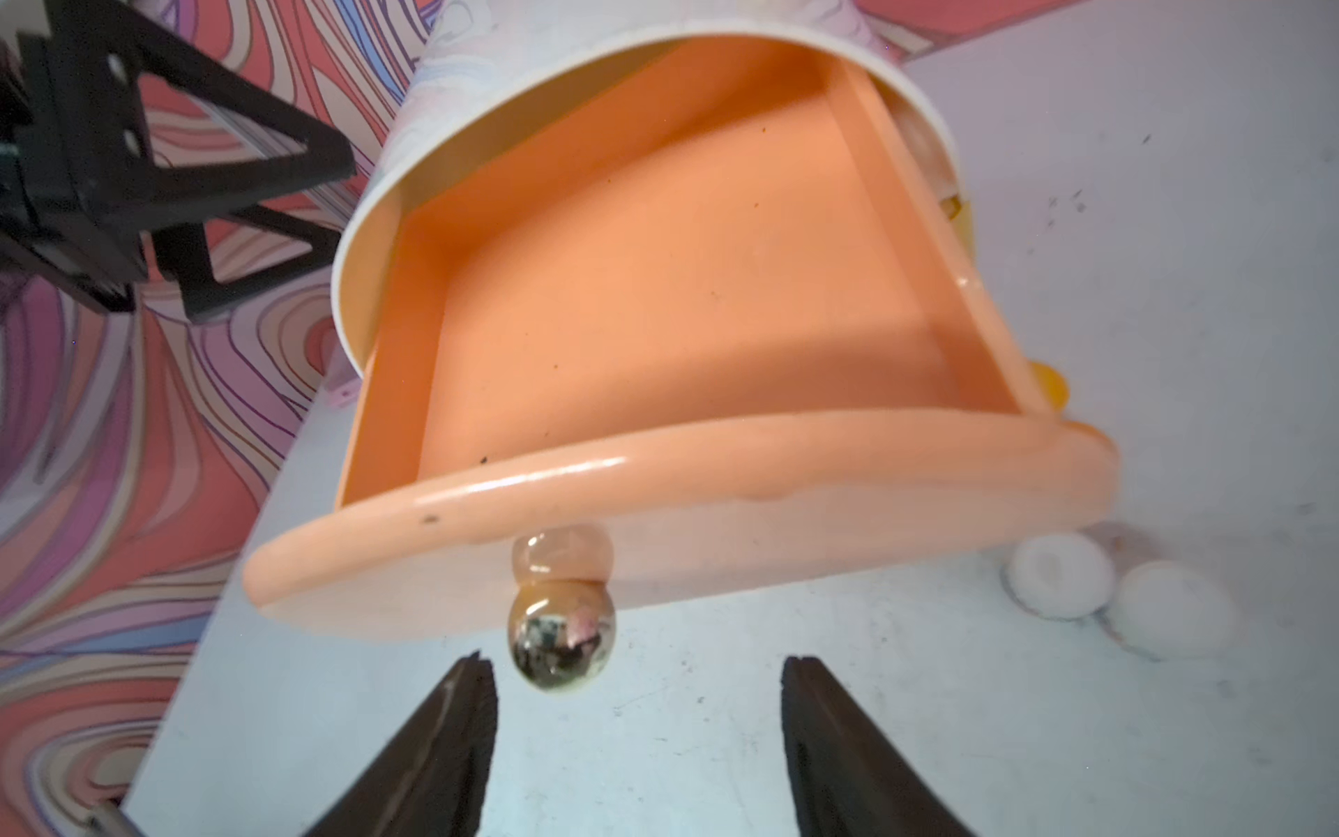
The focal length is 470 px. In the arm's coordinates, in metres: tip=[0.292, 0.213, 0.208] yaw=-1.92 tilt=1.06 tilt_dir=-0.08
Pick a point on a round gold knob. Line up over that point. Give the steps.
Round gold knob: at (560, 626)
Spot straight below the gripper: (812, 706)
Gap right in the image ≈ -0.013 m
Gap up in the image ≈ 0.009 m
Image right, in the arm's axes = (cos(yaw), sin(yaw)) = (cos(-1.92), sin(-1.92)) = (-0.342, -0.940)
Image up, in the arm's axes = (-sin(yaw), cos(yaw)) = (0.940, -0.342)
Move = gap right × image right + gap up × image up = -0.013 × (-0.342, -0.940) + 0.009 × (0.940, -0.342) = (0.013, 0.009) m
New position = tip + move = (0.292, 0.213) + (0.013, 0.009) = (0.305, 0.222) m
Length of the move = √(0.013² + 0.009²) = 0.016 m
Lined up already (within 0.02 m)? 0.016 < 0.02, so yes
